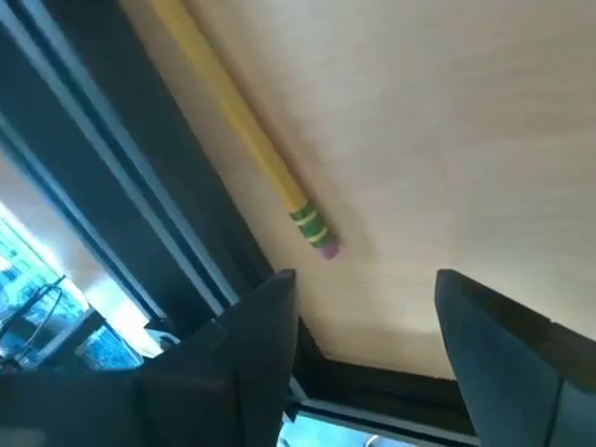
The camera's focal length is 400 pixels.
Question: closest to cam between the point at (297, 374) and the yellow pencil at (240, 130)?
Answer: yellow pencil at (240, 130)

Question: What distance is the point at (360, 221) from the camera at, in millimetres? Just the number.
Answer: 118

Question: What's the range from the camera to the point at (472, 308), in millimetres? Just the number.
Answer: 82

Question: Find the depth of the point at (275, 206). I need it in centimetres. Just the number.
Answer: 13.1

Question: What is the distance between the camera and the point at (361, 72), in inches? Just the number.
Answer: 3.5

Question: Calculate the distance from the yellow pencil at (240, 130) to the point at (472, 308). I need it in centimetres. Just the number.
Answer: 7.3

